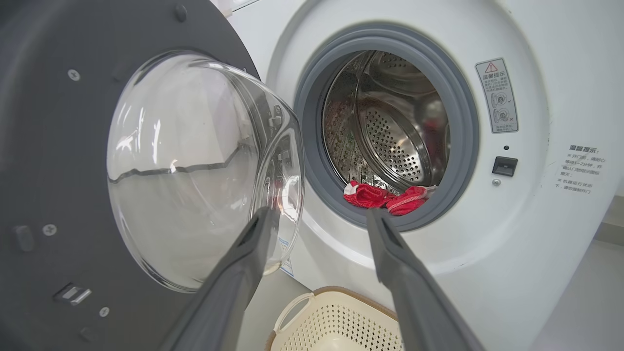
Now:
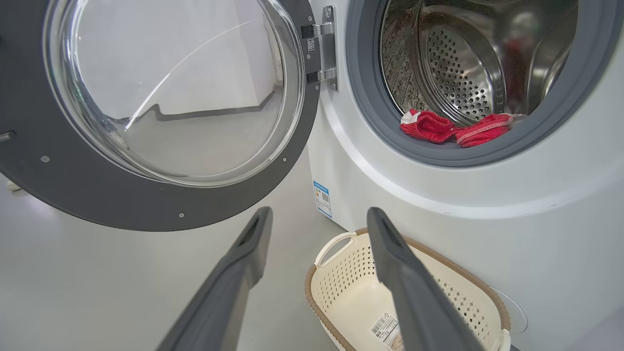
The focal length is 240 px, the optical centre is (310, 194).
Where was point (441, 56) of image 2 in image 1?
[378, 130]
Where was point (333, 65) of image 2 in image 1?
[284, 147]
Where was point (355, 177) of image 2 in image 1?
[310, 239]
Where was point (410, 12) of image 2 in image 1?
[349, 97]
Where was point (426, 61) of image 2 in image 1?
[366, 134]
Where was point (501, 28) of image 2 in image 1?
[419, 111]
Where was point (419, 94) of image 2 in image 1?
[363, 160]
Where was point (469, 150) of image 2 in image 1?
[398, 218]
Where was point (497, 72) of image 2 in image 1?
[421, 144]
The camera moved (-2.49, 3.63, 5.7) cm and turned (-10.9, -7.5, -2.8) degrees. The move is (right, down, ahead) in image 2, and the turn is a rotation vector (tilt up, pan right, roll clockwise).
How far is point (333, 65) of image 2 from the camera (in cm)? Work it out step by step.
In image 1: (284, 147)
Lens distortion: small
Without the rotation = (284, 147) rotated by (10.9, 7.5, 2.8) degrees = (319, 97)
Parallax in y = 97 - 65 = 32 px
Pixels from centre = 97 - 194 = -97 px
Depth = (focal length · move down - pixels from centre · move ahead) / parallax = (240 · 3.63 - (-97) · 5.7) / 32 = (871.2 - (-552.9)) / 32 = 1424.1 / 32 = 44.5 cm
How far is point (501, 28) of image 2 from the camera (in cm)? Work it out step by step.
In image 1: (419, 111)
Lens distortion: too large to triangulate
Estimated depth ≈ 50.1 cm
